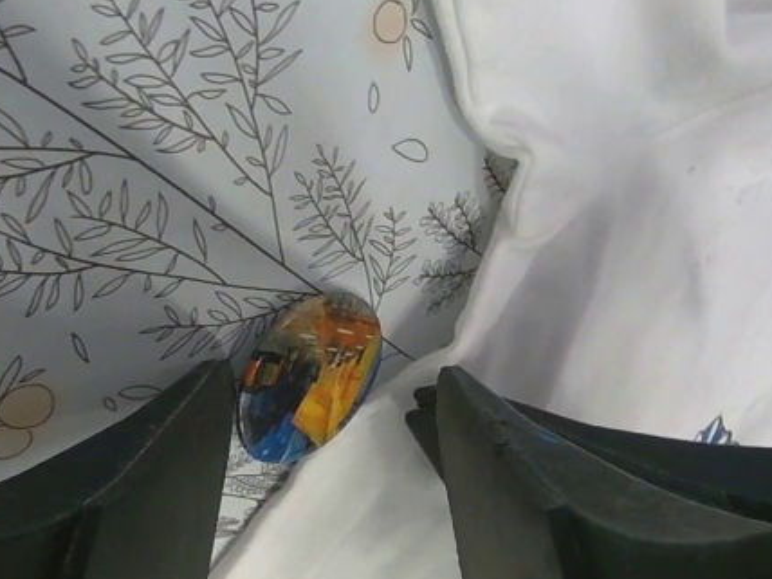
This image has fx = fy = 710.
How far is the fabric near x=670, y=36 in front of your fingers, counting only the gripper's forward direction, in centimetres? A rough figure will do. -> 9 centimetres
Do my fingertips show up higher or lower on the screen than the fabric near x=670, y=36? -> Lower
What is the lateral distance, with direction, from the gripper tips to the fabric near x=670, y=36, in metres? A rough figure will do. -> Right 0.09 metres
